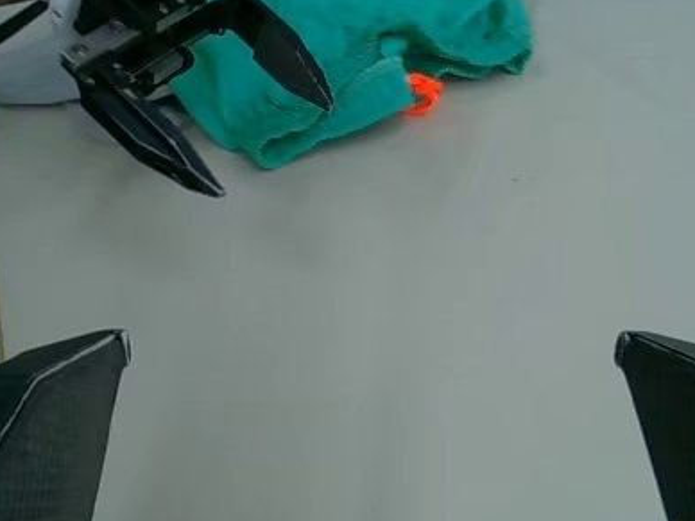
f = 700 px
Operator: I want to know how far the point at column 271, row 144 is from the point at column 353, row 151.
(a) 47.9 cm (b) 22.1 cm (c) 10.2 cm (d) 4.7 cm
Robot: (d)
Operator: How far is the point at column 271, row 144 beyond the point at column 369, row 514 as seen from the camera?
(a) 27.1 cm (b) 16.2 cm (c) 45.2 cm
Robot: (b)
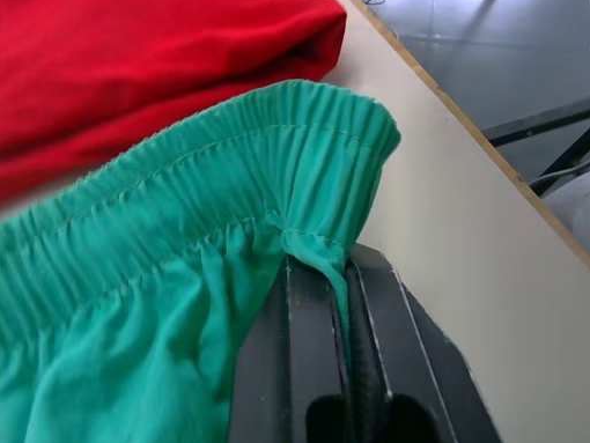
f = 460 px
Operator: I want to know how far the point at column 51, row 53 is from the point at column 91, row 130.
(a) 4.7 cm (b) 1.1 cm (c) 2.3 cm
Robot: (a)
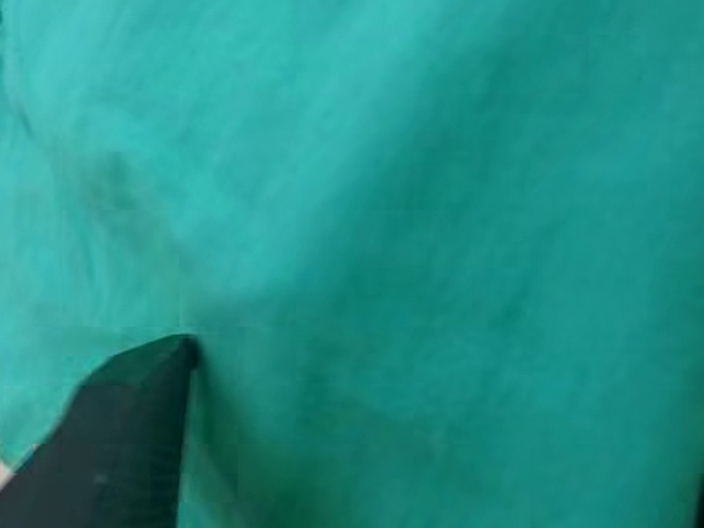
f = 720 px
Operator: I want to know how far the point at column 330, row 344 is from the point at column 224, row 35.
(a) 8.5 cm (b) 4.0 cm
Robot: (b)
